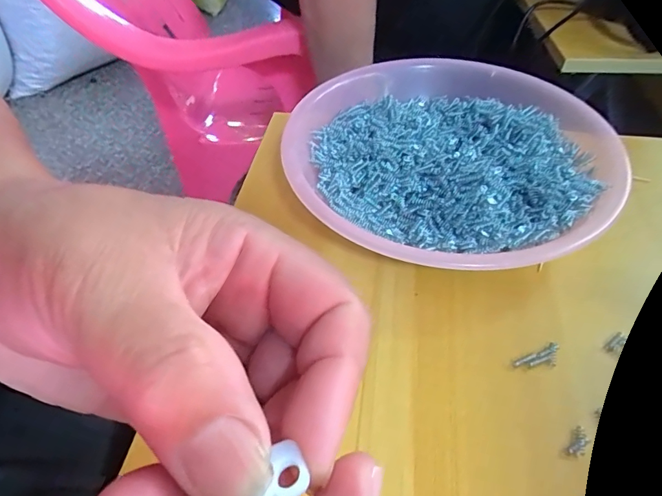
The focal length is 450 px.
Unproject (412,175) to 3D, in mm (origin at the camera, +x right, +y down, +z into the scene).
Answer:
(49, -44, 271)

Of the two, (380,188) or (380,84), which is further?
(380,84)

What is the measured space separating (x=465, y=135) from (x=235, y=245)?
0.743 ft

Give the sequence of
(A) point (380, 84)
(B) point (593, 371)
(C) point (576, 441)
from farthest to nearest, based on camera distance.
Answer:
1. (A) point (380, 84)
2. (B) point (593, 371)
3. (C) point (576, 441)

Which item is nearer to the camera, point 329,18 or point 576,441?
point 576,441

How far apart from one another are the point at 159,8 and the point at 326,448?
89.4 centimetres

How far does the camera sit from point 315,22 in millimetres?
464

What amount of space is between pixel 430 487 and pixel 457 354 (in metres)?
0.059

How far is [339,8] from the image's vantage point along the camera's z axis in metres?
0.433

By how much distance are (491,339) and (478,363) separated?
0.014 m

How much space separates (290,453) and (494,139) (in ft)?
0.805

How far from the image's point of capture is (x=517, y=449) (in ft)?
0.604

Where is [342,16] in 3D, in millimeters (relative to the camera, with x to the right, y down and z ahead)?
(11, -225, 436)

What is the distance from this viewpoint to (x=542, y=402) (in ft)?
0.640

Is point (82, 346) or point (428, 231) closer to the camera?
point (82, 346)

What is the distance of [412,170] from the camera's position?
27.3 cm

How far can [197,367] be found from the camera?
88 mm

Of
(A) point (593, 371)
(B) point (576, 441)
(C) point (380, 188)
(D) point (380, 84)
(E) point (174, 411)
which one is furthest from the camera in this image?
(D) point (380, 84)

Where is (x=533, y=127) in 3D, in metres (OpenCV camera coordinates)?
(0.127, -0.076, 0.282)

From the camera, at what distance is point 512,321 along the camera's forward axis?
0.707 ft

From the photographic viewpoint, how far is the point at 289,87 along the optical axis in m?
0.588

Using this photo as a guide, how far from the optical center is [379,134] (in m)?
0.286

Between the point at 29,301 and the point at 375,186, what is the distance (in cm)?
20.1
